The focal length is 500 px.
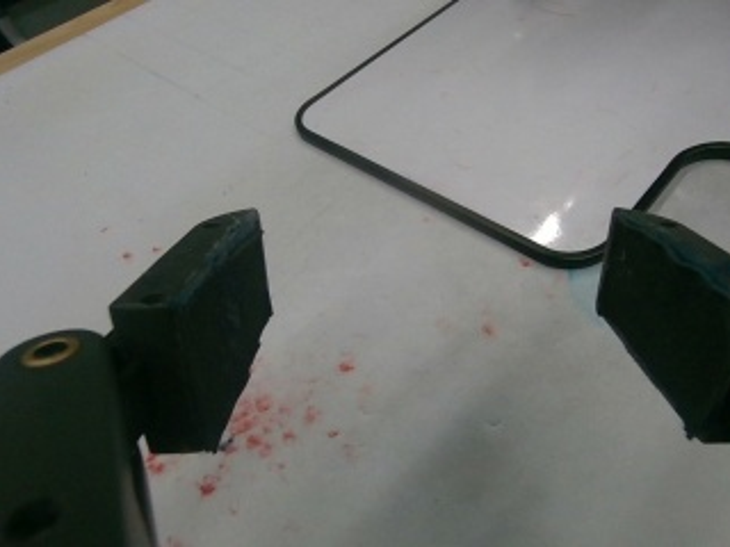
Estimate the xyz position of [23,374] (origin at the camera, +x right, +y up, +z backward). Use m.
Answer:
(-0.047, -0.014, -0.073)

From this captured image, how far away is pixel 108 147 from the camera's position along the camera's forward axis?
26.4cm

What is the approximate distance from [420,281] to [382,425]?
0.168 feet

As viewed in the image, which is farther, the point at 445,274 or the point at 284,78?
the point at 284,78

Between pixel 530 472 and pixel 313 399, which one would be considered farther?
pixel 313 399

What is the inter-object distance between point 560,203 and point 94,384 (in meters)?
0.154

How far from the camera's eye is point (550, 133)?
19.6 centimetres

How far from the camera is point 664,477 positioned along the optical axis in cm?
11.7

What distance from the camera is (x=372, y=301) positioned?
0.169 m

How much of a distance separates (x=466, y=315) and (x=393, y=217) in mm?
53

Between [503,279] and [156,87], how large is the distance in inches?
9.37

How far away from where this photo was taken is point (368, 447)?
139mm

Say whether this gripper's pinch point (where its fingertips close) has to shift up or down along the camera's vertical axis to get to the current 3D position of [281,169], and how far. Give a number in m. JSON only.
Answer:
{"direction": "up", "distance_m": 0.041}

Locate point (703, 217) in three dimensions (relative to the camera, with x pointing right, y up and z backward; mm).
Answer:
(116, 19, -159)

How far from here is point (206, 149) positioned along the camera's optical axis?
9.66 inches

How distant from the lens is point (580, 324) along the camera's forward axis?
14.6cm

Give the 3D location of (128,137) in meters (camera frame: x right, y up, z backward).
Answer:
(-0.121, 0.070, -0.267)

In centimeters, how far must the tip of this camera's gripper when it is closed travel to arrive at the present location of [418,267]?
6.7

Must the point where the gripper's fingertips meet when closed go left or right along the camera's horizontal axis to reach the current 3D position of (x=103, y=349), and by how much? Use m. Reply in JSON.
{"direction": "left", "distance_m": 0.053}

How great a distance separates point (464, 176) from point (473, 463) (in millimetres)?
109

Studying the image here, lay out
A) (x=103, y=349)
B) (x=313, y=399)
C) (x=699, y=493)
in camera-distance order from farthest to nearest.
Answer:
(x=313, y=399)
(x=699, y=493)
(x=103, y=349)

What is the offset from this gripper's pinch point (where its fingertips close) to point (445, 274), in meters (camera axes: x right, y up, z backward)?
(0.014, -0.005, -0.062)

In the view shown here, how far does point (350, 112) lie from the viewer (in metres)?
0.235

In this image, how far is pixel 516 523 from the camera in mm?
119

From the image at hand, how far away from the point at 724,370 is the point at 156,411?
0.089 metres

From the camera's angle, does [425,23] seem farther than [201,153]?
Yes

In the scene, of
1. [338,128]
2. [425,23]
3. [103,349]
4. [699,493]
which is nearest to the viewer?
[103,349]
